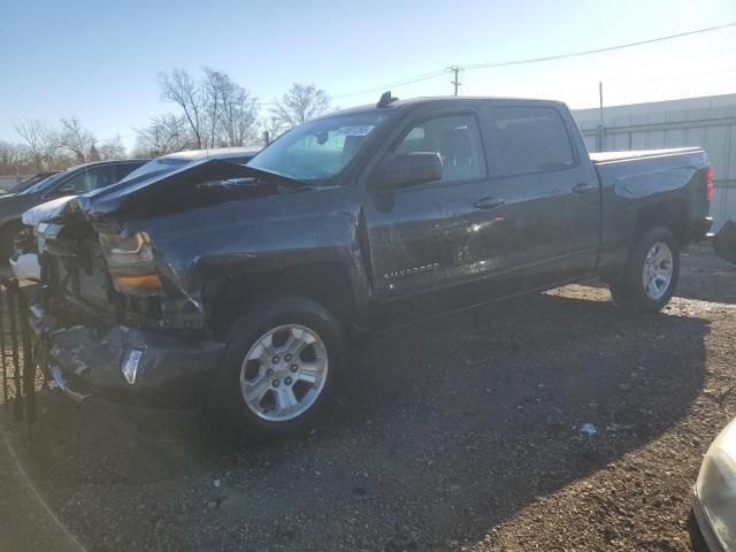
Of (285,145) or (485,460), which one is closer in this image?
(485,460)

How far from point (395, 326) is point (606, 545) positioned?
74.2 inches

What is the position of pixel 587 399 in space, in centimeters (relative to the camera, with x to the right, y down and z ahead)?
(142, 80, 389)

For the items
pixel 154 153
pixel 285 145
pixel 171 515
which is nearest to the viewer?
pixel 171 515

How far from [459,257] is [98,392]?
2382 millimetres

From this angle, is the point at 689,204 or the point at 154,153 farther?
the point at 154,153

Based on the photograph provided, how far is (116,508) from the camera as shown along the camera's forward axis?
9.30ft

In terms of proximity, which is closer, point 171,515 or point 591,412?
point 171,515

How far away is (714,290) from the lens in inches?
282

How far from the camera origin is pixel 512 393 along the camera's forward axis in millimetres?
4035

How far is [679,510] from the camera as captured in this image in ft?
8.92

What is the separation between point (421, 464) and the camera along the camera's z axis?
3170 mm

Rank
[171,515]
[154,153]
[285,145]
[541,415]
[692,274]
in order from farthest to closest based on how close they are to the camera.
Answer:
1. [154,153]
2. [692,274]
3. [285,145]
4. [541,415]
5. [171,515]

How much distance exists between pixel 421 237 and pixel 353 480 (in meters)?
1.59

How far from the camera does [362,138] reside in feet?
13.0

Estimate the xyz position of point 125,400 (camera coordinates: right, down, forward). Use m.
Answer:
(-1.22, 0.63, 3.03)

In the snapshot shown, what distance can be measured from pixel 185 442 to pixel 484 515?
5.72ft

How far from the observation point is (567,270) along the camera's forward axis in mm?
4984

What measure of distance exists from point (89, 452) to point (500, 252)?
2.96 meters

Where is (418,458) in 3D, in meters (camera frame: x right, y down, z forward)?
(0.27, 0.98, 3.23)

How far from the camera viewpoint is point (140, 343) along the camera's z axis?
2.95 metres

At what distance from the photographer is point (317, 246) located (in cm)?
342

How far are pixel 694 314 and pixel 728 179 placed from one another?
651 cm
